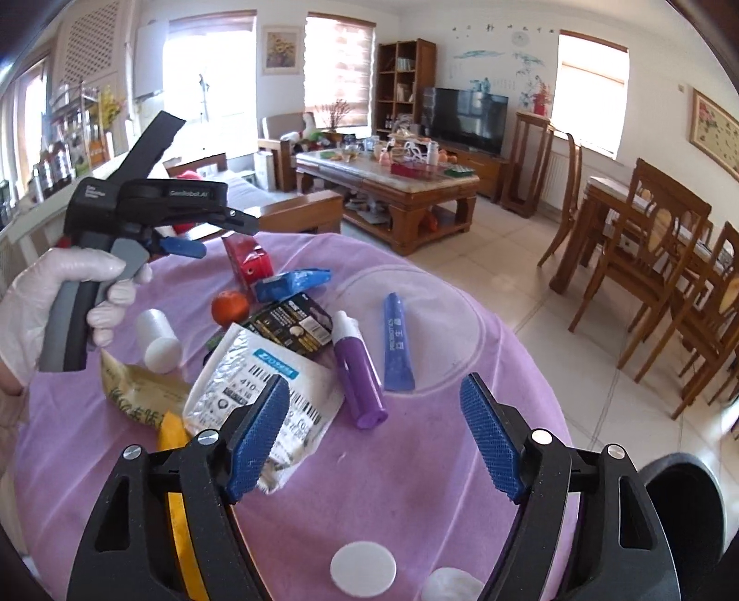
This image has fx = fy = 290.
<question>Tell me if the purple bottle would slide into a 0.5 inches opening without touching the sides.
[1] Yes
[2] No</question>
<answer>2</answer>
